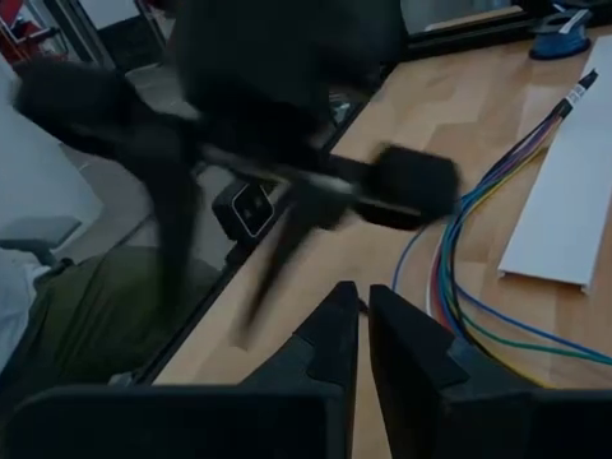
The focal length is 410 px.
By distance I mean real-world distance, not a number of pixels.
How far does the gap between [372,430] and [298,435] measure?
204 millimetres

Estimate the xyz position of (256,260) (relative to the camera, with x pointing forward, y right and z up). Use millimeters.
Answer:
(372, -43, -28)

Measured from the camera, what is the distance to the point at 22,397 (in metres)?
0.532

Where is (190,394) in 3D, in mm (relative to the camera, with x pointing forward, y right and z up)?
(36, -10, -14)

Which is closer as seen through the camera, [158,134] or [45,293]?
[158,134]

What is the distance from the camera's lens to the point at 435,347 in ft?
0.229

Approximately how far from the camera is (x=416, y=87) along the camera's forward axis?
55.6 centimetres

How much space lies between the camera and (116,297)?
1.987 ft

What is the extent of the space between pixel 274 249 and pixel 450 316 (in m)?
0.133

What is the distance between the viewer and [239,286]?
0.353 metres

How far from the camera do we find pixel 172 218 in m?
0.175

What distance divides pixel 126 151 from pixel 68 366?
0.515 meters

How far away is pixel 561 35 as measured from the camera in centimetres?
46.7

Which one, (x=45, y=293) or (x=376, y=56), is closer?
(x=376, y=56)

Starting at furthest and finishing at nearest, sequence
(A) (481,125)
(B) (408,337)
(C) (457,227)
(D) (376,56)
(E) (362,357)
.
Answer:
(A) (481,125) > (C) (457,227) > (E) (362,357) > (D) (376,56) > (B) (408,337)

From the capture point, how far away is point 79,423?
38 mm

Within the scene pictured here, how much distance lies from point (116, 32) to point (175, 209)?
532.3 centimetres

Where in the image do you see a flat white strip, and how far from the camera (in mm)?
(580,166), 309 mm
